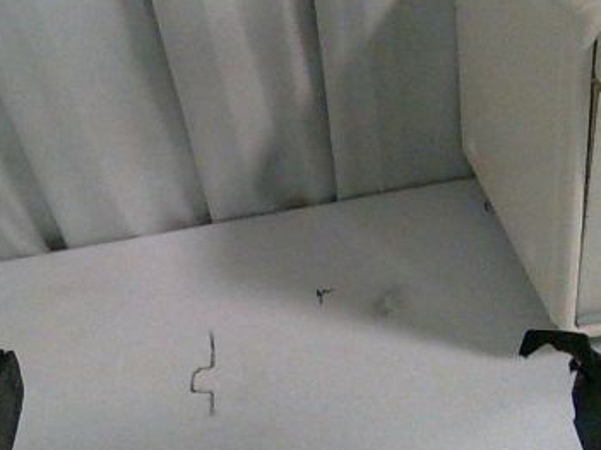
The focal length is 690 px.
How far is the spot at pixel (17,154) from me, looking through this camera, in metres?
~0.535 metres

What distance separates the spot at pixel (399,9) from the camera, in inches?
~19.0 inches

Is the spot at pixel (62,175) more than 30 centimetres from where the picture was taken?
Yes

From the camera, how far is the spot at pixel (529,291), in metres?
~0.466 metres

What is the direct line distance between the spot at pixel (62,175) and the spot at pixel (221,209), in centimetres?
~13.4 centimetres

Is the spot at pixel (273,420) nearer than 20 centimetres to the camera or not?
No

